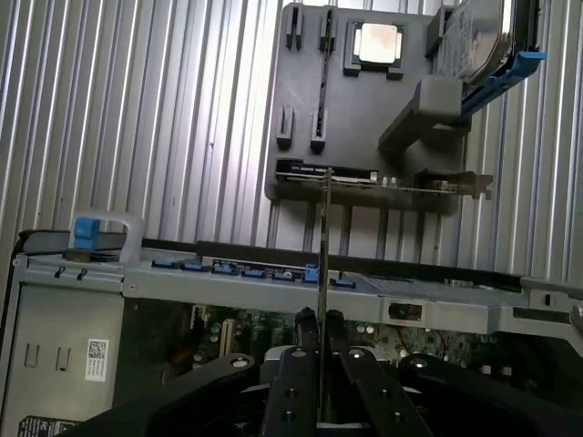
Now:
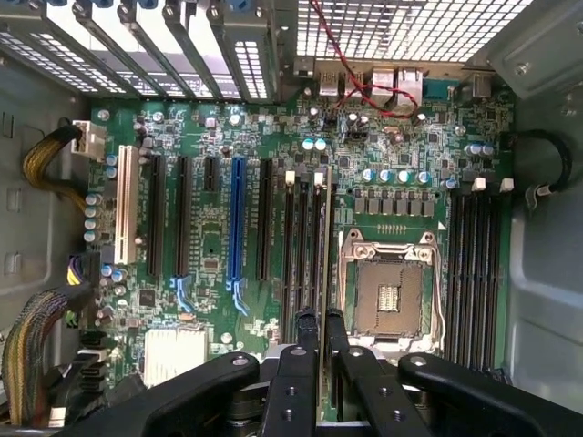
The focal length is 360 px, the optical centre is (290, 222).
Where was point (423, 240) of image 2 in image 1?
hidden
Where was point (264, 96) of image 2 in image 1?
hidden
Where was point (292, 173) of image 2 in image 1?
hidden
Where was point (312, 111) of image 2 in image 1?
hidden
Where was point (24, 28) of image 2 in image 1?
hidden
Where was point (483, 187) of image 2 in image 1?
[487, 370]
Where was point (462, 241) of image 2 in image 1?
hidden
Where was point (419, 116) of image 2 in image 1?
hidden
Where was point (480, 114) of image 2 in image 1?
hidden
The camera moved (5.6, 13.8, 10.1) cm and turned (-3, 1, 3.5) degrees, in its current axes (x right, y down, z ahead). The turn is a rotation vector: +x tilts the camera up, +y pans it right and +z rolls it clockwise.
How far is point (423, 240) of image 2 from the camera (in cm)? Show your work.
In image 1: hidden, so can't triangulate
Depth ≈ 26.9 cm
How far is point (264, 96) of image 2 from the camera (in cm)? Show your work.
In image 1: hidden, so can't triangulate
Depth ≈ 25.2 cm
